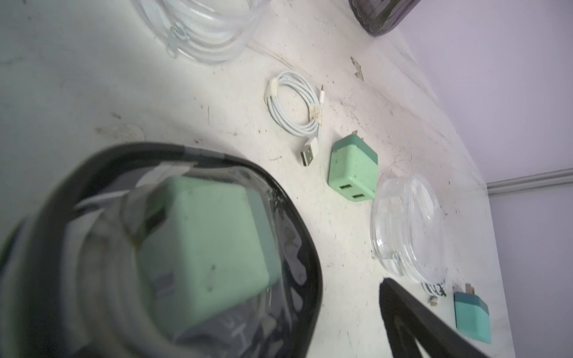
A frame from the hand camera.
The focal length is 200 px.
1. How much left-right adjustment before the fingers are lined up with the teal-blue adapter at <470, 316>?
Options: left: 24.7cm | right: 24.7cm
right: 24.7cm
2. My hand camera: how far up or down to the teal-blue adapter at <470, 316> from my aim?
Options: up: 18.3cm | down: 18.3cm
down: 18.3cm
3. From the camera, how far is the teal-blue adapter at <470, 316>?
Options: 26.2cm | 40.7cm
26.2cm
